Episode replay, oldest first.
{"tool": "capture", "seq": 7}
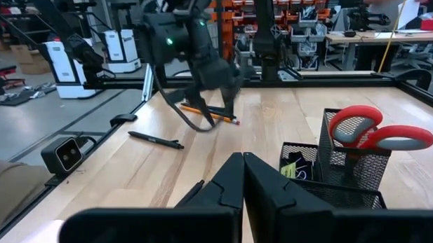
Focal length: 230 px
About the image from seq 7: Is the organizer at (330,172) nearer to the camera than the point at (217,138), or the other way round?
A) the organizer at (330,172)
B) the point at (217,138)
A)
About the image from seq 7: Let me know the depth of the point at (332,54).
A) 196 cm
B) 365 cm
B)
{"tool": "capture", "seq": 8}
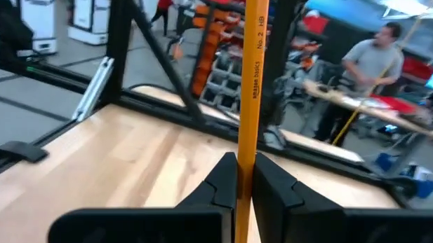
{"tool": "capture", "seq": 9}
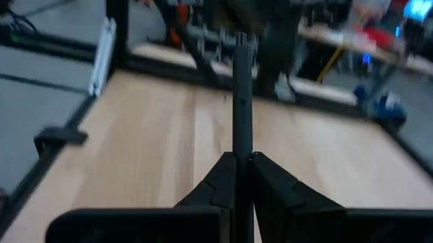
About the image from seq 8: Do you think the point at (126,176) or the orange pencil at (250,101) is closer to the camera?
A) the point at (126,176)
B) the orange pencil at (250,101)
B)
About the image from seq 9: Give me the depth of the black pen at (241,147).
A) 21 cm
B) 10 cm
B)
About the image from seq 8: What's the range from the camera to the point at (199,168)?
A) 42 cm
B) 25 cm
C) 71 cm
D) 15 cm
A)
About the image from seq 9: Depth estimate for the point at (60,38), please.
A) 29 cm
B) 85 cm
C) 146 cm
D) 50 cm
D)
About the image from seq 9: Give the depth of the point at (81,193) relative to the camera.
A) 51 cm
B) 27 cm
B)
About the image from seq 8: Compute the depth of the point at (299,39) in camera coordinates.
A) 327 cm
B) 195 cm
B)
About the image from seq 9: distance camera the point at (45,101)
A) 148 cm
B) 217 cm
A)
